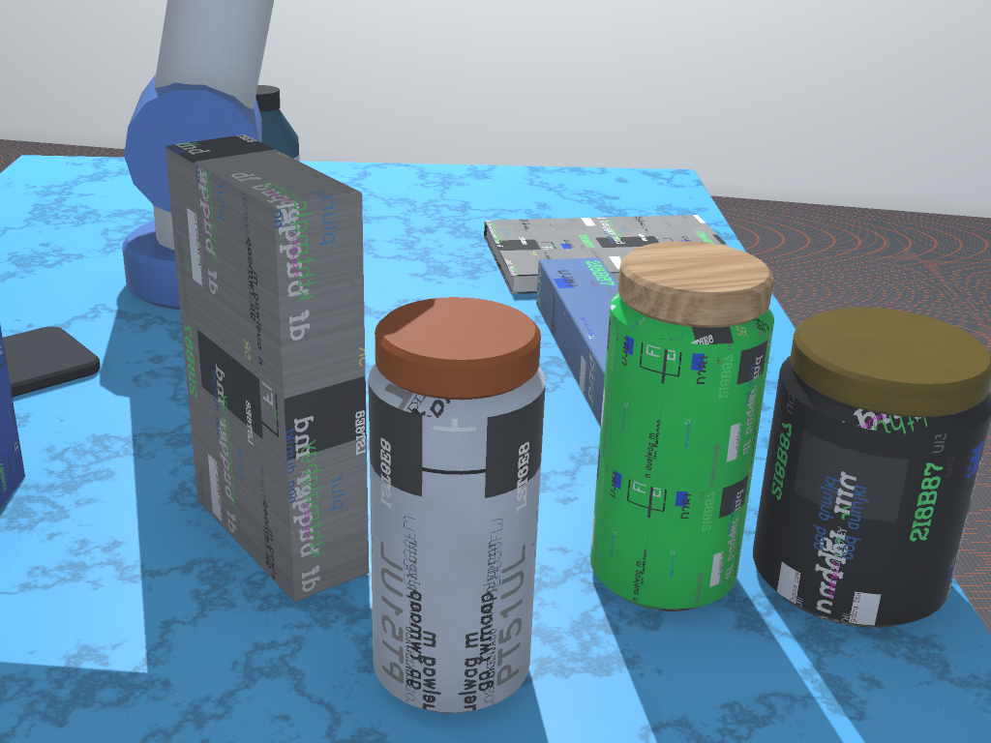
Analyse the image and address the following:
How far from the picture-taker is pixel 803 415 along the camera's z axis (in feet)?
1.62

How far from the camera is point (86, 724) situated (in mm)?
453

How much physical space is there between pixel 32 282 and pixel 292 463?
0.44 metres

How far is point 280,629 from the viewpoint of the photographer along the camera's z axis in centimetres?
50.7

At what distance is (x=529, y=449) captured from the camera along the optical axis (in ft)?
1.39

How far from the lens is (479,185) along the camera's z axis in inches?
42.97

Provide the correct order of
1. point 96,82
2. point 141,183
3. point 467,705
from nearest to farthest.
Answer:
point 467,705
point 141,183
point 96,82

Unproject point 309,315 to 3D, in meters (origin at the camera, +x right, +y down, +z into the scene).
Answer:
(-0.074, -0.022, 0.472)

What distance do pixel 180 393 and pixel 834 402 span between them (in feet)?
1.28

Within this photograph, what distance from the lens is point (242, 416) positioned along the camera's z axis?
0.52 metres

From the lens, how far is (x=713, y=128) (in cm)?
357.6

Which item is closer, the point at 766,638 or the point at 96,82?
the point at 766,638

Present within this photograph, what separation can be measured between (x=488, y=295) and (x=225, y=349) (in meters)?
0.36

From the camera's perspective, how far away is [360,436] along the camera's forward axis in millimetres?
511

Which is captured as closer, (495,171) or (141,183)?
(141,183)

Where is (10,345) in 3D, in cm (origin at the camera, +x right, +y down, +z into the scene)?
(-29.9, -1.6, 73.3)

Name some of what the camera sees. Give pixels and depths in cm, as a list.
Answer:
- box (275,355): 47.6 cm

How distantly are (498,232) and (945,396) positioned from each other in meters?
0.51
